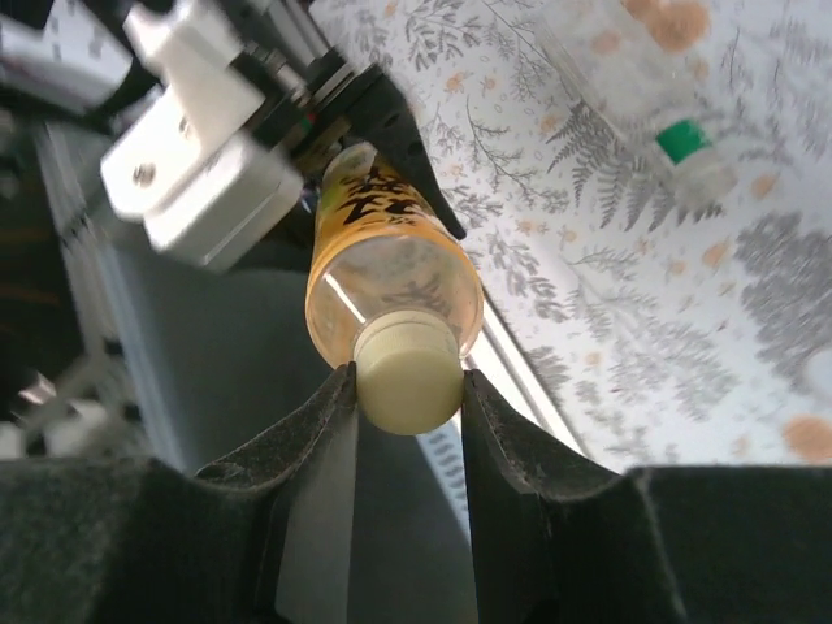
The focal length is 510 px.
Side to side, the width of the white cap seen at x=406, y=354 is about 0.027 metres.
